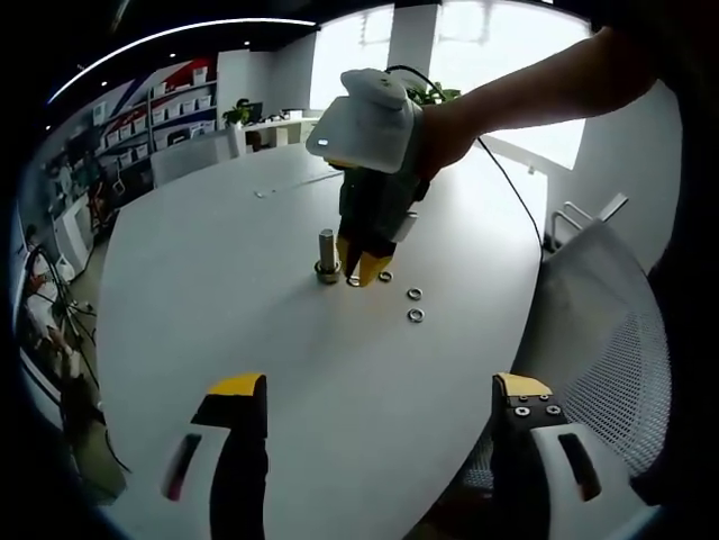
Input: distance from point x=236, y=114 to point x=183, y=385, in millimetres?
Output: 3319 millimetres
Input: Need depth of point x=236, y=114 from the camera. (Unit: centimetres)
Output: 214.5 centimetres
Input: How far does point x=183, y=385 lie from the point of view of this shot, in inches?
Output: 6.5 inches
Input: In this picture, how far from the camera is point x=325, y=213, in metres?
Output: 0.452 metres
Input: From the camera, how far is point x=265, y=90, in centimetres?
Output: 323.9 centimetres
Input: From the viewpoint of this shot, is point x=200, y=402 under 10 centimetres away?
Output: no
